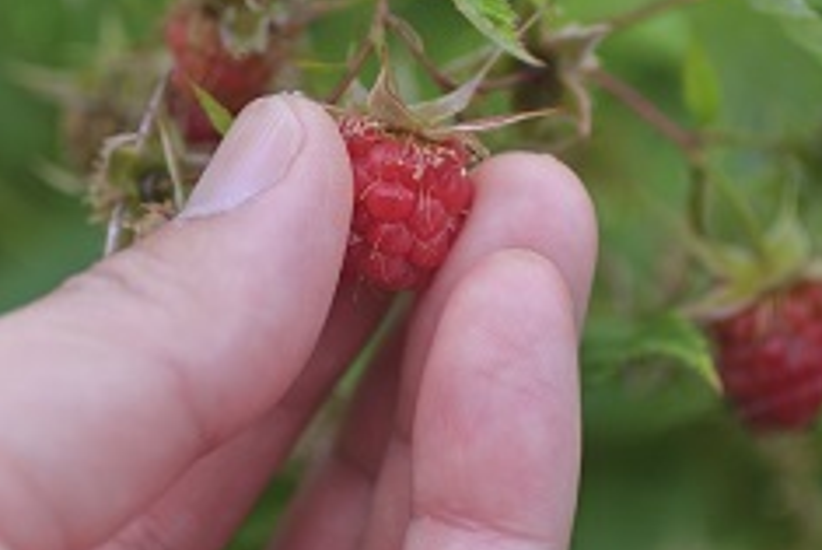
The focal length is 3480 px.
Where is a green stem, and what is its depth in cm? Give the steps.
Location: (648, 113)
Edges: (589, 71), (701, 152)
Size in the image = √((701 - 589)² + (152 - 71)²) = 138 px
Real size ≈ 1.5 cm
Distance = focal length × real size / size in the image = 3480 × 1.5 / 138 = 37.8 cm
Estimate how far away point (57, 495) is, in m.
0.32
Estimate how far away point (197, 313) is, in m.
0.33
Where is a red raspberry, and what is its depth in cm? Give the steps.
Location: (404, 201)
Edges: (400, 289), (407, 131)
Size in the image = √((407 - 400)² + (289 - 131)²) = 158 px
Real size ≈ 1.6 cm
Distance = focal length × real size / size in the image = 3480 × 1.6 / 158 = 35.2 cm
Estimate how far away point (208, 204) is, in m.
0.34
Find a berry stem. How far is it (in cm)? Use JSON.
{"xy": [666, 5], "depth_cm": 38.5}
